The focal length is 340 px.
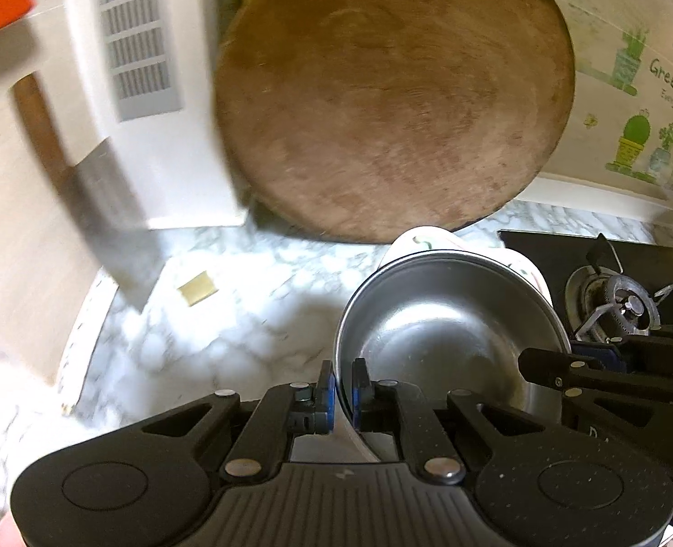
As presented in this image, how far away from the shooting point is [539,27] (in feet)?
0.721

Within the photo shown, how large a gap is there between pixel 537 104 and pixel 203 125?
35.9 centimetres

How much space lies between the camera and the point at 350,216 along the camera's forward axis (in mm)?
411

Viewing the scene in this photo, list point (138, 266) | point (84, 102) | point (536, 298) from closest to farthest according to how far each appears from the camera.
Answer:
point (536, 298) < point (84, 102) < point (138, 266)

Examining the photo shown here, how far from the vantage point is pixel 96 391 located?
282 millimetres

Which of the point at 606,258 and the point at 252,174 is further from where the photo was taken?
the point at 606,258

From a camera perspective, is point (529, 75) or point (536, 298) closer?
point (536, 298)

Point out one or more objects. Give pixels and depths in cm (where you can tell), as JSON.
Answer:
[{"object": "steel bowl", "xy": [442, 329], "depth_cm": 18.5}, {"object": "patterned white bowl", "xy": [438, 245]}, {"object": "wooden board", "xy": [393, 115], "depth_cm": 30.6}]

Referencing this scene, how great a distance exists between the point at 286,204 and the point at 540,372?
1.031 ft

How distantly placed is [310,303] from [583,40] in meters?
0.560

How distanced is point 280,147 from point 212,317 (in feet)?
0.676

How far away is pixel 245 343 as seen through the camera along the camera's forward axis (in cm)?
35.8

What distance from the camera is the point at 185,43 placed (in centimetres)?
24.2

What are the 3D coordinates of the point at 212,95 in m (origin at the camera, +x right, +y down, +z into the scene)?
(-0.115, -0.166, 0.270)

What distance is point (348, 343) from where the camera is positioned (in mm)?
163

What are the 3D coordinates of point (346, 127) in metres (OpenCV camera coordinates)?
(0.009, -0.143, 0.313)

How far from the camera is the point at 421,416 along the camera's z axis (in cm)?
8.1

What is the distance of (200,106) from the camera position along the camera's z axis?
0.966 feet
